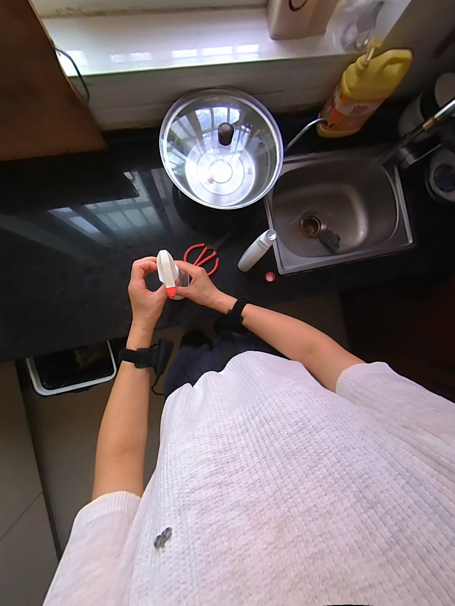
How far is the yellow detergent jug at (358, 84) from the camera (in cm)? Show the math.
Edge pixels: (398, 49), (319, 136)
Physical size ≈ 32.6 cm
Size in pixels = sqrt((398 - 319)^2 + (136 - 49)^2) = 118 px
Focal length ≈ 220 px
Depth = focal length * physical size / size in pixels = 220 * 32.6 / 118 = 60.8 cm
